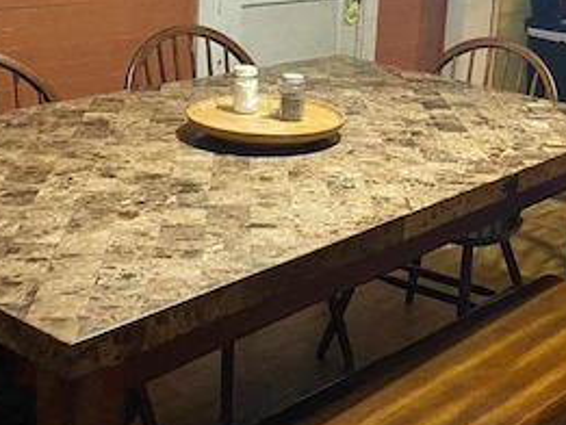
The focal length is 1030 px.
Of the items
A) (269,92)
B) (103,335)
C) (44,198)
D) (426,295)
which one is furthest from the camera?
(426,295)

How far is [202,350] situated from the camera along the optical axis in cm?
166

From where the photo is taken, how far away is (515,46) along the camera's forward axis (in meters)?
3.04

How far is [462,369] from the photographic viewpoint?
6.75 ft

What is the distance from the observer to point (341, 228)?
5.84 ft

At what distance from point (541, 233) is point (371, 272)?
2300 mm

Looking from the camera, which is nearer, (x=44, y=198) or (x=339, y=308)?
(x=44, y=198)

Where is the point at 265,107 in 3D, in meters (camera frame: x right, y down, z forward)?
(-0.04, -0.24, 2.36)

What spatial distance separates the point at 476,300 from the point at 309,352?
23.6 inches

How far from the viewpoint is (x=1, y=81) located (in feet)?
10.5

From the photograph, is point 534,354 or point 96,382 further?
point 534,354

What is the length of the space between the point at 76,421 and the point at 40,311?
0.16 meters

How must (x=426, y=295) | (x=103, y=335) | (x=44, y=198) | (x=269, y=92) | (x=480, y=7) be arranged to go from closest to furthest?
(x=103, y=335) → (x=44, y=198) → (x=269, y=92) → (x=426, y=295) → (x=480, y=7)

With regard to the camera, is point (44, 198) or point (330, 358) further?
point (330, 358)

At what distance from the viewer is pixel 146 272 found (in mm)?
1595

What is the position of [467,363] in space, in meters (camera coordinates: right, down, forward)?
(0.37, 0.30, 2.08)

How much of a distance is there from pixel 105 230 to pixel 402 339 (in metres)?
1.65

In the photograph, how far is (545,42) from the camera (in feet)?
16.1

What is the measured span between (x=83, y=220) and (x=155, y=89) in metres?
0.93

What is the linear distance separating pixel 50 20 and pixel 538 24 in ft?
8.47

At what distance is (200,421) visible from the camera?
9.03 ft

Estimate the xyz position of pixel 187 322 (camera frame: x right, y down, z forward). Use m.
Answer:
(-0.13, 0.15, 1.52)

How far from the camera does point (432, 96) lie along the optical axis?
272 cm
